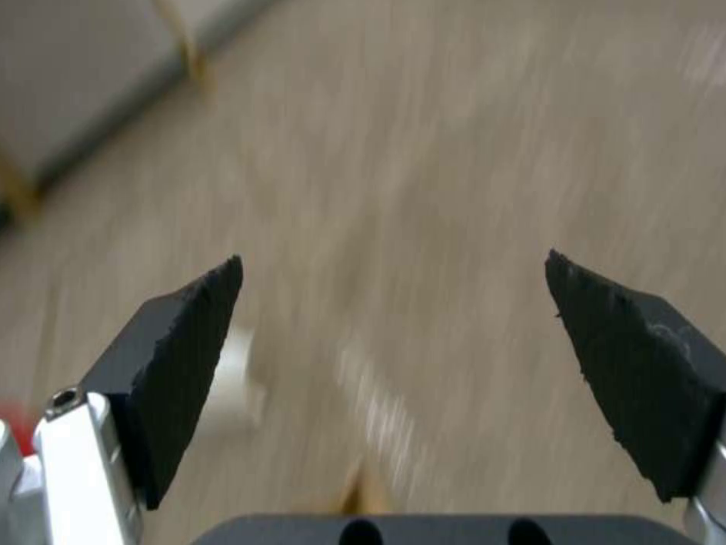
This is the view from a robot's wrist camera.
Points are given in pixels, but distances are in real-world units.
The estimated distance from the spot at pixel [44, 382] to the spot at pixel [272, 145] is 58 cm.
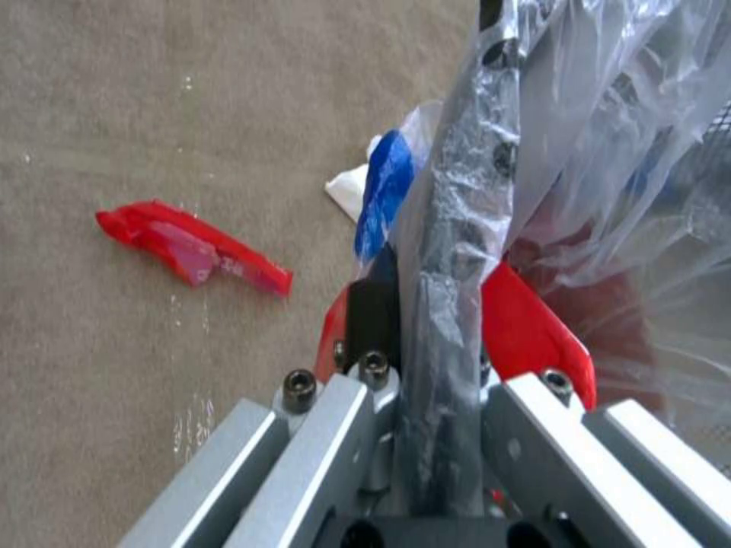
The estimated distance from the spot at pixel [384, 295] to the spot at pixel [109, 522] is 38 cm.
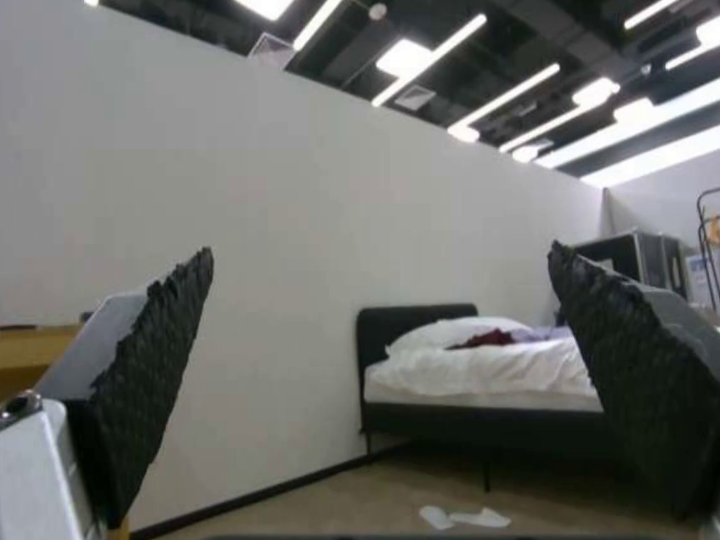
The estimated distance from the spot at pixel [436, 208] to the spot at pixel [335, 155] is 102 cm.
